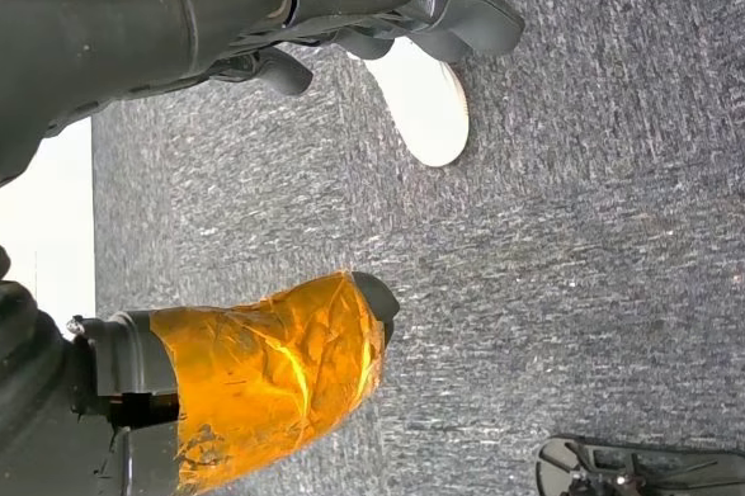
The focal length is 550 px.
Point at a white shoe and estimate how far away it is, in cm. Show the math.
Position in the image: (421, 89)
Edge pixels: (392, 116), (459, 83)
Size in the image = √((459 - 392)² + (116 - 83)²) = 75 px
Physical size ≈ 9.6 cm
Depth = focal length · physical size / size in the image = 550 · 9.6 / 75 = 70.4 cm
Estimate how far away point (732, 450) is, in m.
0.468
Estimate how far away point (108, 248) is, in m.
1.270
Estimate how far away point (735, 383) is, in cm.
47.1
